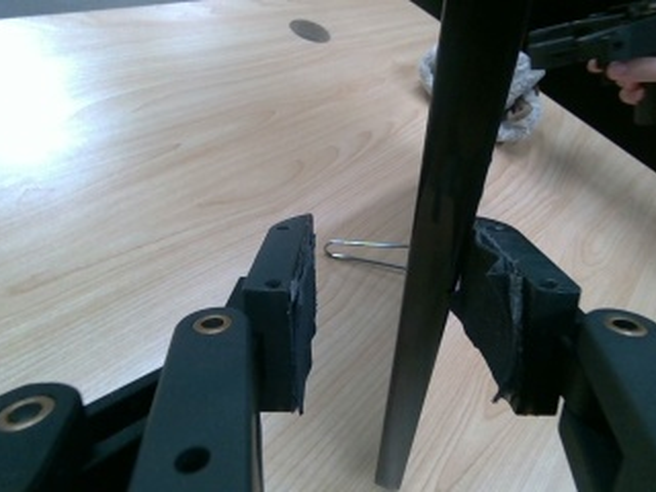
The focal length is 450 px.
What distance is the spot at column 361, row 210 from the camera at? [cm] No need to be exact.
Looks like 35 cm.
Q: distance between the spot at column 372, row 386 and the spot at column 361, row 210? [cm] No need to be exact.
Roughly 14 cm.
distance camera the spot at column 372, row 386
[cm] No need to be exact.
Close to 26 cm.
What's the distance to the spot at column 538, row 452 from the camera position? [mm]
Looks like 262 mm.
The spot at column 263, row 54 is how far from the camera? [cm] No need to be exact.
Approximately 45 cm.
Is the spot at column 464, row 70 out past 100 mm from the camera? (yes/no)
no
